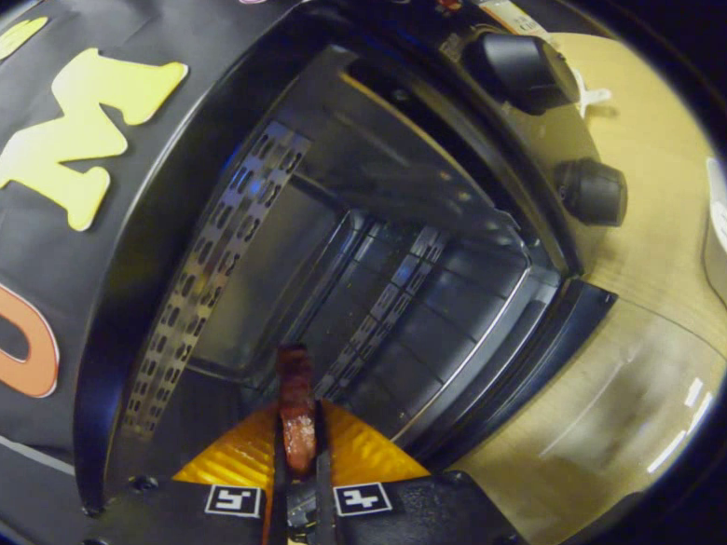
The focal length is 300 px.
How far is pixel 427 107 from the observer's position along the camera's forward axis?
81 mm

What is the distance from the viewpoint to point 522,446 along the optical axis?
127mm

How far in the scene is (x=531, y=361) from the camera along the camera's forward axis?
12.8cm

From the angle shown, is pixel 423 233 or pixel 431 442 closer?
pixel 431 442

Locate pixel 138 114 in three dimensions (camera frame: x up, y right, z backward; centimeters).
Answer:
(31.4, -34.4, -31.7)

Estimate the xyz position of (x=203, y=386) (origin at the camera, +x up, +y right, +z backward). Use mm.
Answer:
(-127, -150, -240)

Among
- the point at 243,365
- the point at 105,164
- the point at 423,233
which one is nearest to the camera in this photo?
the point at 423,233

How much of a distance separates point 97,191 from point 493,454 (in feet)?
1.967

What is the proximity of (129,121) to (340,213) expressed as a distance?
0.413 meters

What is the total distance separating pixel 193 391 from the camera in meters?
0.222

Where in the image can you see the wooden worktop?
(637, 319)

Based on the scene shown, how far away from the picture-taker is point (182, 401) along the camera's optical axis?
7.86 inches

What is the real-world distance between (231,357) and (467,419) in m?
0.240

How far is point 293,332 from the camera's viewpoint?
0.915 ft

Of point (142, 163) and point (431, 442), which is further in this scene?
point (142, 163)

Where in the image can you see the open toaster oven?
(367, 254)

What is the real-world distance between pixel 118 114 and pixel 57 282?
35.4 cm

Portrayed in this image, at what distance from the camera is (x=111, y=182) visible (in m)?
0.327

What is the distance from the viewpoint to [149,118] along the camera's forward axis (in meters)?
0.329
